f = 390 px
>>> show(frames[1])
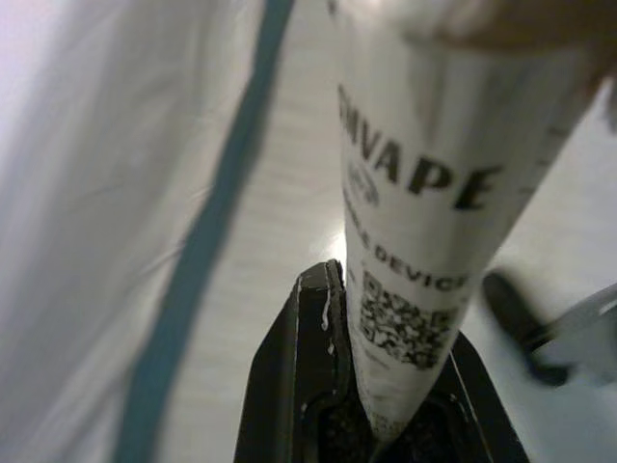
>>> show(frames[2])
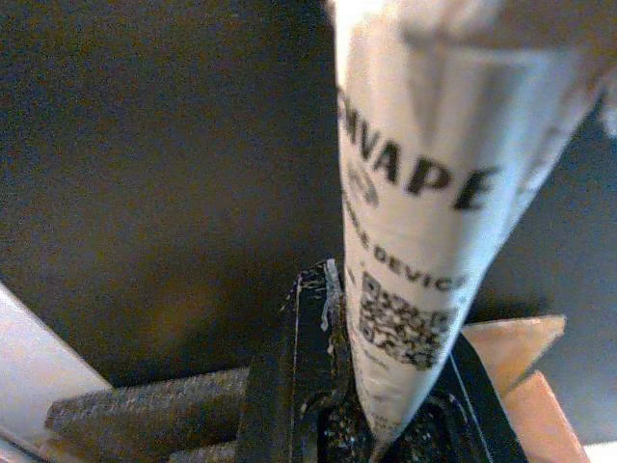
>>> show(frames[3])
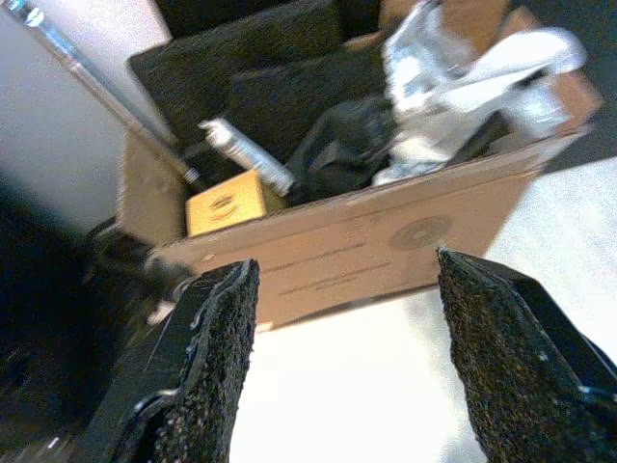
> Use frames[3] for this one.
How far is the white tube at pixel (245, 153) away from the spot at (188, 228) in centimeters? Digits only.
13
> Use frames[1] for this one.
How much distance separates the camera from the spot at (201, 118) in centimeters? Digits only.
49
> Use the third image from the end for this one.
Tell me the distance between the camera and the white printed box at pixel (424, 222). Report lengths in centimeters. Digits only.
5
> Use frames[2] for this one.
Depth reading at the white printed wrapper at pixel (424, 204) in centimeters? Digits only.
4
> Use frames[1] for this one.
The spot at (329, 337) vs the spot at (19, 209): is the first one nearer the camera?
Yes.
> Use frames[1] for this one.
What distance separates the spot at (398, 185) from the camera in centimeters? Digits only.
4
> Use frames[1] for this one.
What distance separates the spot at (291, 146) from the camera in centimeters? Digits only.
78
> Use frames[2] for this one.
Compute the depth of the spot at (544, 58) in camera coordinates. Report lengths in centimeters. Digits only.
4
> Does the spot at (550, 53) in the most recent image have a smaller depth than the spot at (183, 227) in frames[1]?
Yes.
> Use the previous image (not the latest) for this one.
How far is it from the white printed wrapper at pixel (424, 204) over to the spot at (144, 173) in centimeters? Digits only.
22
